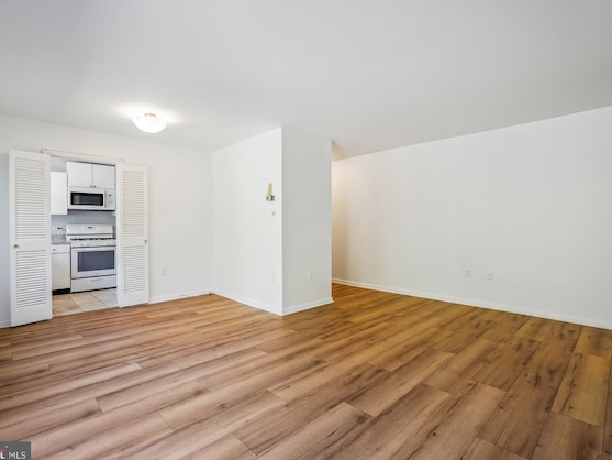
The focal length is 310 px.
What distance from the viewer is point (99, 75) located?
262cm

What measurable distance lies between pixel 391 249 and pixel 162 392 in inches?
162

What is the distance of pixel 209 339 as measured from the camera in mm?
3195

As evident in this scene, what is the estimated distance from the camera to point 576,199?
11.9 ft

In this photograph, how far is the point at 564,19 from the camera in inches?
75.7

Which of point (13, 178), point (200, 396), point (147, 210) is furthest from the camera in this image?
point (147, 210)

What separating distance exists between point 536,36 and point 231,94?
96.8 inches

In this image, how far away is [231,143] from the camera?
16.0 feet

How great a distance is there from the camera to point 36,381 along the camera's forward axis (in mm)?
2345

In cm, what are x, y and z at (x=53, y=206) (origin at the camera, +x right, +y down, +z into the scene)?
(-438, -41, 535)

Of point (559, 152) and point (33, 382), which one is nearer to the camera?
point (33, 382)

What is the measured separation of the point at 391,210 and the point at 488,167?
1.58m

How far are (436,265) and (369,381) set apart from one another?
3.00 meters

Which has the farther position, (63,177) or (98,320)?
(63,177)

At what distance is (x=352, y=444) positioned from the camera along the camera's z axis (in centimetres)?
165

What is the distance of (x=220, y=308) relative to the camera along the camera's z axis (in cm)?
437

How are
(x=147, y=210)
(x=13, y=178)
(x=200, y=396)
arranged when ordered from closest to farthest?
(x=200, y=396)
(x=13, y=178)
(x=147, y=210)

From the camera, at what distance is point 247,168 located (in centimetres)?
458

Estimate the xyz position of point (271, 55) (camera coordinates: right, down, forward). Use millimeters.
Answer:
(-255, -1303, 2310)

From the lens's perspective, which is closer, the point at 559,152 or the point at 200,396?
the point at 200,396

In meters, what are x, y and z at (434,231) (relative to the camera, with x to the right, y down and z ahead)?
(2.02, 0.03, 4.83)

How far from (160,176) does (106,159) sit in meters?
0.75

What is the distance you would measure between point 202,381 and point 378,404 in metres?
1.30
